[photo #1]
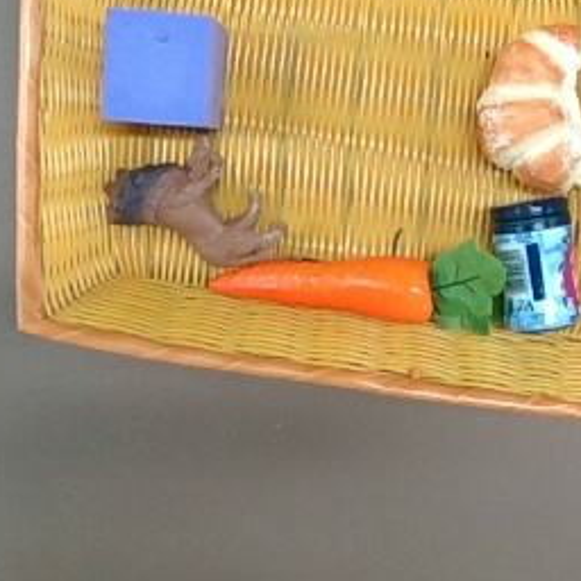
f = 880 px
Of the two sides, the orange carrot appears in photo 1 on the right.
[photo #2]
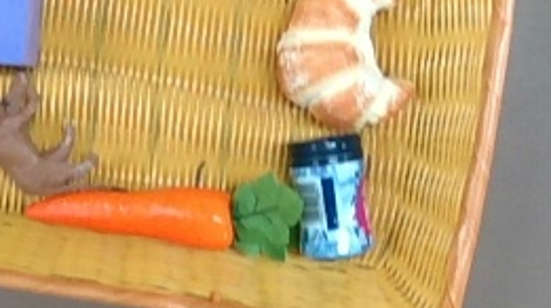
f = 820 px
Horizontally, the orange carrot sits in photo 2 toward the left.
